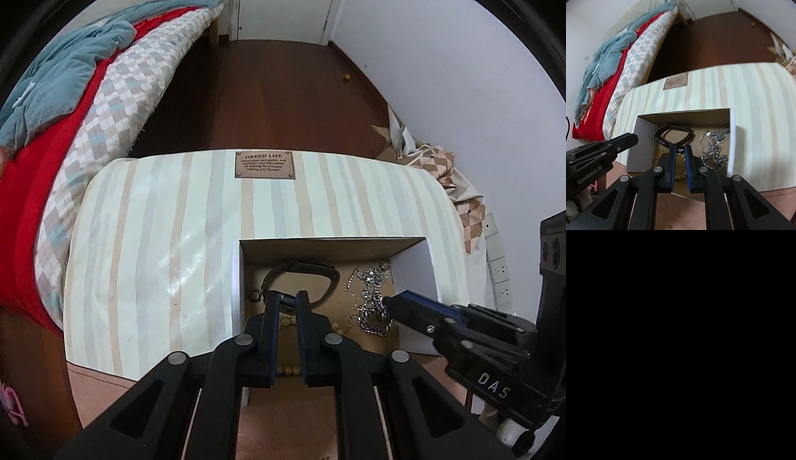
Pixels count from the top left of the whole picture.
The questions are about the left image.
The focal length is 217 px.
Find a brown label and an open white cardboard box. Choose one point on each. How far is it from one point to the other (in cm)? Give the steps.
Brown label: pixel (264, 166), depth ≈ 26.1 cm
Open white cardboard box: pixel (414, 269), depth ≈ 19.5 cm
Difference across the image ≈ 20.2 cm
Depth difference = 26.1 - 19.5 = 6.6 cm
Total distance = √(difference across the image² + depth difference²) = √(20.2² + 6.6²) = 21.3 cm
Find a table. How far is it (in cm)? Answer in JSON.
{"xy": [159, 248], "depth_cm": 20.8}
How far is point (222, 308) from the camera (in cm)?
20.0
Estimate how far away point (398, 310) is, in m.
0.132
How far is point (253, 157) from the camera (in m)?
0.263
